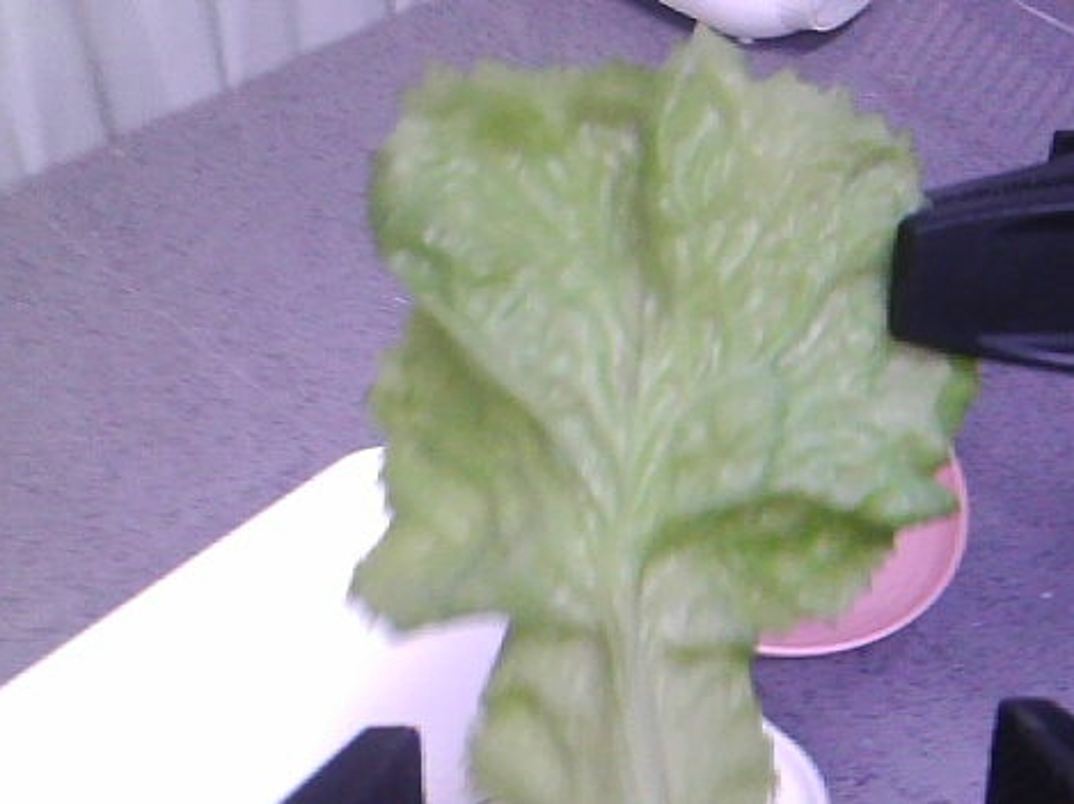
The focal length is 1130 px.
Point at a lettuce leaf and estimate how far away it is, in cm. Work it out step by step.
Pixel: (667, 440)
Opposite edges: (390, 523), (889, 547)
Apparent size = √((889 - 390)² + (547 - 523)²) = 500 px
True size ≈ 9.1 cm
Distance from the camera = focal length × true size / apparent size = 1130 × 9.1 / 500 = 20.6 cm
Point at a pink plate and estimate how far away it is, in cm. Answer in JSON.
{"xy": [917, 573], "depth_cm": 53.9}
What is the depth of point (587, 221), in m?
0.199
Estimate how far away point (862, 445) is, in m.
0.202
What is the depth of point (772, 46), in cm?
82.3
